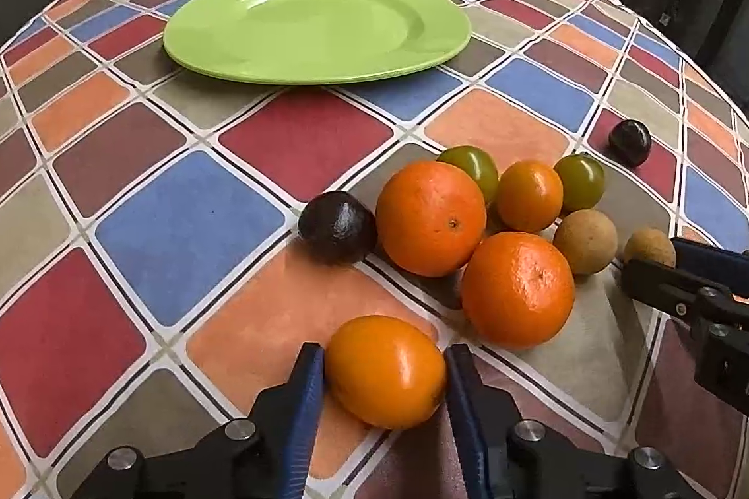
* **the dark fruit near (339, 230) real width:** 3 centimeters
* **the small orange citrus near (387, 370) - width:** 4 centimeters
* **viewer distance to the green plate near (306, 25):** 26 centimeters
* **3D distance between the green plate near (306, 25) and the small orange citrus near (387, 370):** 26 centimeters
